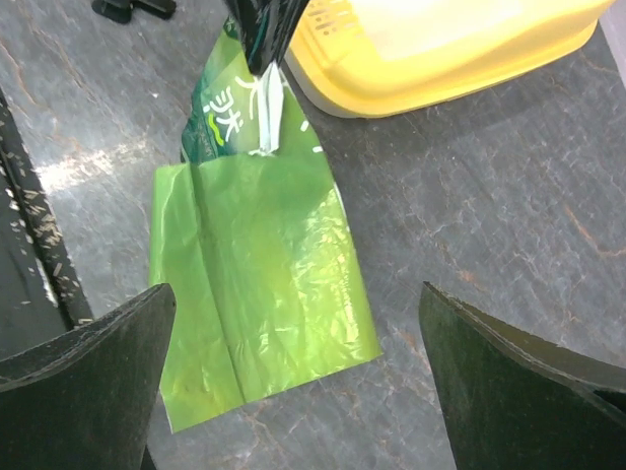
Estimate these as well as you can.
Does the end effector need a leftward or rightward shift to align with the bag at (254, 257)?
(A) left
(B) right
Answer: A
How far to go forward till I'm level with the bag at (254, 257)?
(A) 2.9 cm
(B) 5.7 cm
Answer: B
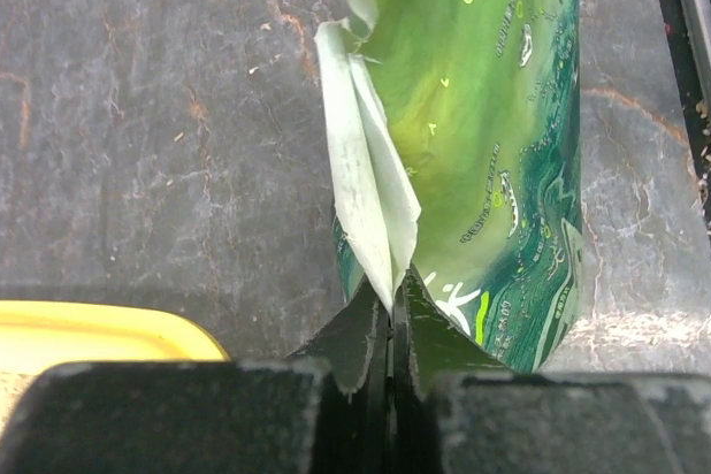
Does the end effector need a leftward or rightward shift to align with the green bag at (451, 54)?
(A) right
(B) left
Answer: A
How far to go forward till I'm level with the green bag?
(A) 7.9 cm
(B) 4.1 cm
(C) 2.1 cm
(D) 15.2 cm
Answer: B
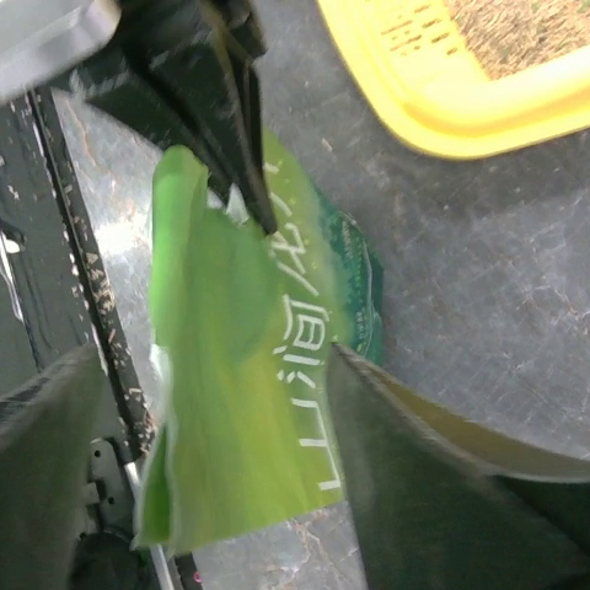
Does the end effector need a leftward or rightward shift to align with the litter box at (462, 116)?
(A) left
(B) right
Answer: B
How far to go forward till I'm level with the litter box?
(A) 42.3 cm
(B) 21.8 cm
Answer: B
